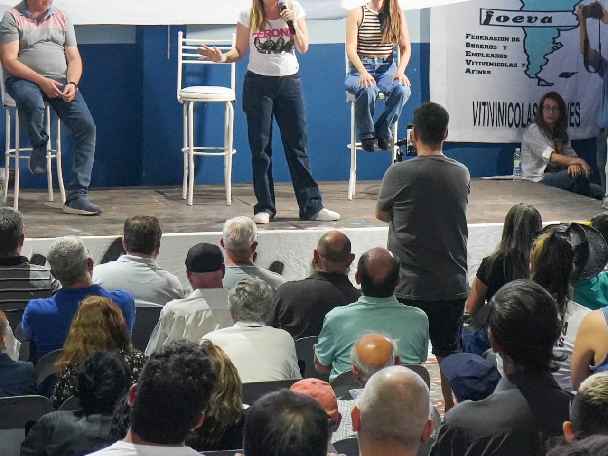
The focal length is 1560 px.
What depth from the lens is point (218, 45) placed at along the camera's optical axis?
1059 centimetres

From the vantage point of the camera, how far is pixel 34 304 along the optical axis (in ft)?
17.2

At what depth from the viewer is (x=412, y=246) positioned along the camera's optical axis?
244 inches

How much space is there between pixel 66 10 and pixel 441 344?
3807 mm

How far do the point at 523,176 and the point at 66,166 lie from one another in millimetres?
3250

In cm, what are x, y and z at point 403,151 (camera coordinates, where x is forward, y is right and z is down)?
(976, 62, -48)

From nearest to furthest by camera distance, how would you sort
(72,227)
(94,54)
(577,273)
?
(577,273), (72,227), (94,54)

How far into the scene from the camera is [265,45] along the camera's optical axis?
8571 mm

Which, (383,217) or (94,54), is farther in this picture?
(94,54)

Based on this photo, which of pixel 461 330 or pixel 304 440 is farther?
pixel 461 330

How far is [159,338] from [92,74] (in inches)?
224

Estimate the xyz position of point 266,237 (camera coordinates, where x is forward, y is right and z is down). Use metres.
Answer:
(8.72, -0.21, 0.05)

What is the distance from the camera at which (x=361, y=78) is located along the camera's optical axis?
30.7 feet

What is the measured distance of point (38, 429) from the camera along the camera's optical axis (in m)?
3.89

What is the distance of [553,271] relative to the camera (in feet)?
17.4

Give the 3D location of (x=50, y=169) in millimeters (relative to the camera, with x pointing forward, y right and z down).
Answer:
(9460, -1543, -358)

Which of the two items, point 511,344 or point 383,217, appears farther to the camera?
point 383,217

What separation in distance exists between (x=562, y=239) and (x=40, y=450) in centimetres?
215

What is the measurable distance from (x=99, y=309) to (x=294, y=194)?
5.28 meters

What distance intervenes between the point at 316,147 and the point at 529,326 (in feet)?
24.5

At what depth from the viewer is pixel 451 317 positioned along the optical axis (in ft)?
21.0

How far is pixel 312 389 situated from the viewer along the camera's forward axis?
3.77 meters

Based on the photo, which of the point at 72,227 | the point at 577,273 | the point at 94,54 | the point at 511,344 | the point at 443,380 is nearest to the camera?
the point at 511,344
